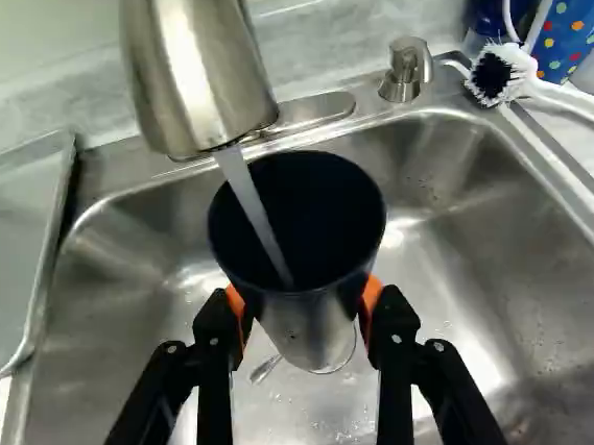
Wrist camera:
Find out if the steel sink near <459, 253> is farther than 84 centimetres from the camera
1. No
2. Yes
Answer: 1
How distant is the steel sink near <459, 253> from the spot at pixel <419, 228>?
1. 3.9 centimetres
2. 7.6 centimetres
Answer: 2
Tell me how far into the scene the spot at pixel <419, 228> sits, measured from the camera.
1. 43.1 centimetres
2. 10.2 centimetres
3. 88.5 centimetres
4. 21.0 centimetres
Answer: 1
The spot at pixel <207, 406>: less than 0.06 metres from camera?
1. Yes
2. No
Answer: 2
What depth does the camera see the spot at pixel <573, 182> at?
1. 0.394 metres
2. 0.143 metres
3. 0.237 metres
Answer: 3
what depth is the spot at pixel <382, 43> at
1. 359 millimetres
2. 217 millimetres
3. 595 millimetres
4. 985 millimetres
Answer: 1
